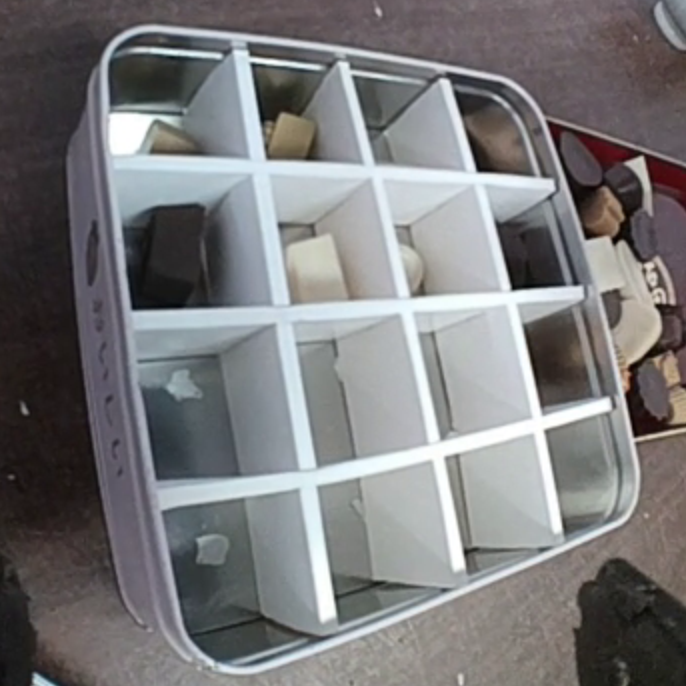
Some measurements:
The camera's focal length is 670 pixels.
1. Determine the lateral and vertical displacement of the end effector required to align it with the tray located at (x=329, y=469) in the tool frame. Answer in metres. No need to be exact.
0.01 right; 0.04 down
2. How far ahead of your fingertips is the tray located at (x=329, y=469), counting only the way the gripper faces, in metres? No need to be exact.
0.07
